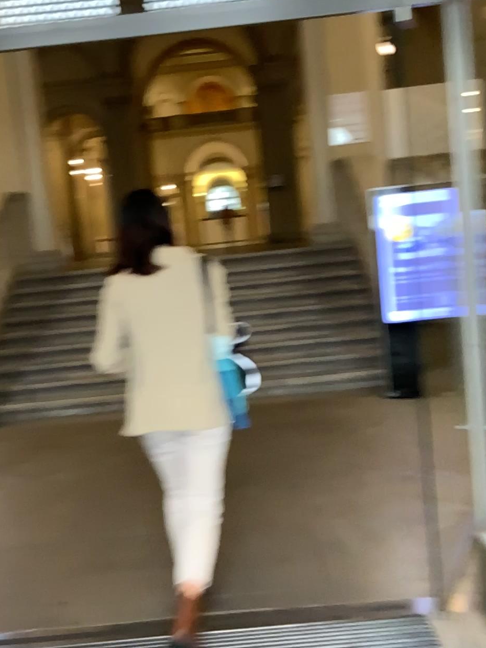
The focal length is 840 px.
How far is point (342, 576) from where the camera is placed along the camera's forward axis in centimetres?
364

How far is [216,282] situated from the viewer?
125 inches

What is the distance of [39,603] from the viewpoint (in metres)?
3.64

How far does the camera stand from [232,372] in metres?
3.16

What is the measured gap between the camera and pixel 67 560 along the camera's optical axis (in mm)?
4105

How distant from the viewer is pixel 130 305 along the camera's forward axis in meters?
3.13

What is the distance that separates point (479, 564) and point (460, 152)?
1542 millimetres

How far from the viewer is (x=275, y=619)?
3.30 meters

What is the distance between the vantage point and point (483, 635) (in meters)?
2.98

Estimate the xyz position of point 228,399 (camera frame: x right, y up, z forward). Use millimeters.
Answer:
(-56, -284, 3150)

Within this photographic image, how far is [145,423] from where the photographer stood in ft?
10.2

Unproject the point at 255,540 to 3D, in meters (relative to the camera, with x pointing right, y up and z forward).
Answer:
(0.06, -1.08, 4.16)

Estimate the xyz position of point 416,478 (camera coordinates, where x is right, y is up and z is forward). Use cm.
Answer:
(101, -90, 492)
